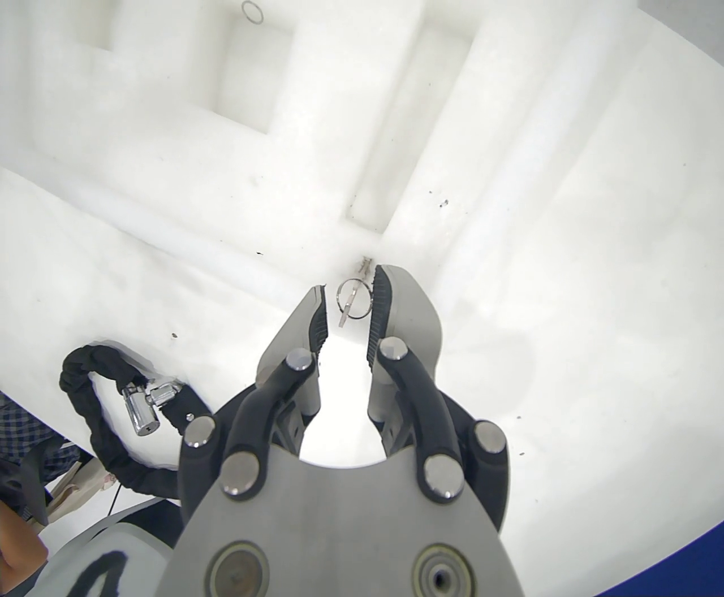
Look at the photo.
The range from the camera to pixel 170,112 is 0.13m.
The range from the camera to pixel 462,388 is 0.20m.
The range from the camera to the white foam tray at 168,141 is 0.14m.
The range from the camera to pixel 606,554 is 0.24m.
